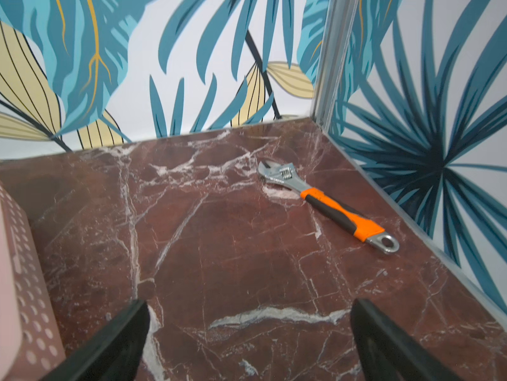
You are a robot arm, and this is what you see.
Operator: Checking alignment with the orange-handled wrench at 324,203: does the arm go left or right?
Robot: right
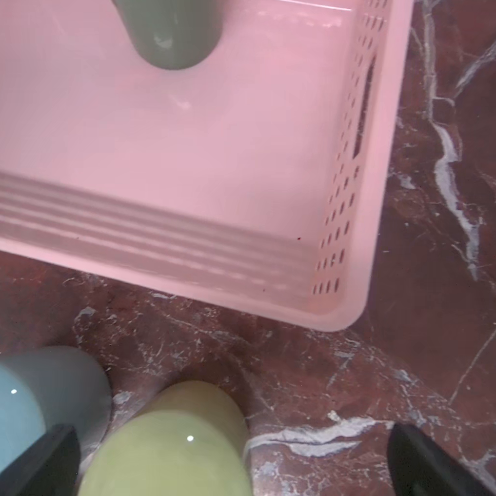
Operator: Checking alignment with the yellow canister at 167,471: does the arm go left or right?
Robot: left
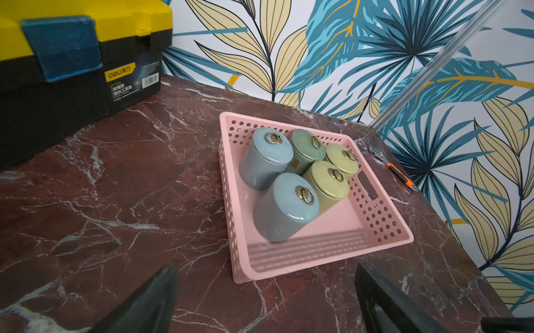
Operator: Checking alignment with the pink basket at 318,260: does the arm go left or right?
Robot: right
